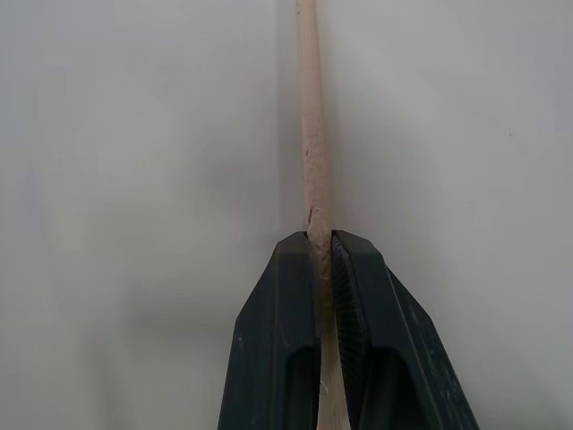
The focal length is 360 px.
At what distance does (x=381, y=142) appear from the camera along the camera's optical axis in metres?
0.11

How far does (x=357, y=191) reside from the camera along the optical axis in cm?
10.5

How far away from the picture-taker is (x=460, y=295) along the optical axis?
0.315 ft

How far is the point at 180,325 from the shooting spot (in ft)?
0.31

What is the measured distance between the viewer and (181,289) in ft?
0.32

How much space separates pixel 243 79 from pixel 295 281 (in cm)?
7.9

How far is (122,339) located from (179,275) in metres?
0.02

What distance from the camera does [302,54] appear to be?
0.363 feet

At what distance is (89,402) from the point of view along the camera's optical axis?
94 millimetres

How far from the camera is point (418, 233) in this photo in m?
0.10

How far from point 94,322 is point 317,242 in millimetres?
66

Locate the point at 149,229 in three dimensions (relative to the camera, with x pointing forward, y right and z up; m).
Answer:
(0.106, -0.041, -0.004)

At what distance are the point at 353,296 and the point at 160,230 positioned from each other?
64 millimetres

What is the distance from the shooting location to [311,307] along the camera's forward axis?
6.4 centimetres

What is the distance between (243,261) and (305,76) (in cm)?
5.8

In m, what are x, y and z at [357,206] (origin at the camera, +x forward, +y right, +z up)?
(0.103, 0.021, 0.003)

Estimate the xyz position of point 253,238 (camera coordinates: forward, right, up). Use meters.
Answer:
(0.102, -0.009, -0.007)

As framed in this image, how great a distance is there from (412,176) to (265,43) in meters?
0.07
